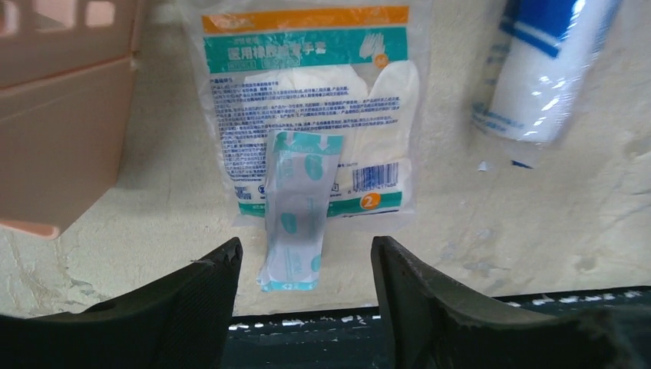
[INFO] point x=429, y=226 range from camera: 0.183 meters
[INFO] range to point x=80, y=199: 0.131 meters
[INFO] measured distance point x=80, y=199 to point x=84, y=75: 0.054 meters
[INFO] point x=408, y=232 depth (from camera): 0.185 meters
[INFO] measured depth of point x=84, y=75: 0.104 meters
